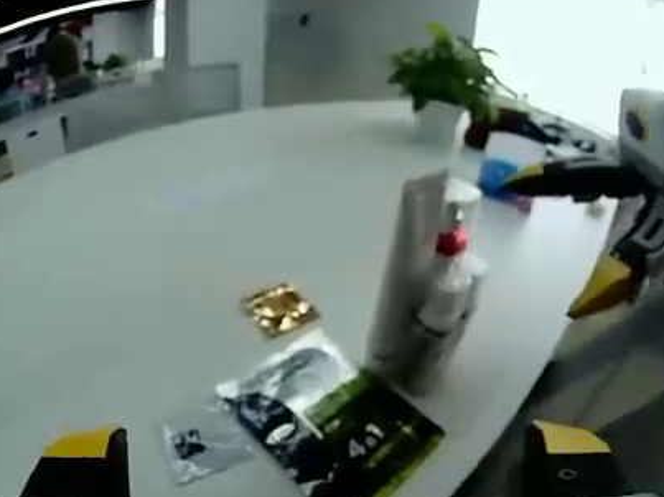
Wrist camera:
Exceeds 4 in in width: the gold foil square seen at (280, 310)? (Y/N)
N
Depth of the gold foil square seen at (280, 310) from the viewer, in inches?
14.3 in
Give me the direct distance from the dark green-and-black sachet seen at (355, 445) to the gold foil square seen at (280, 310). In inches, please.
6.5 in
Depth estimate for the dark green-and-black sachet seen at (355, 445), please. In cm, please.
24.6 cm
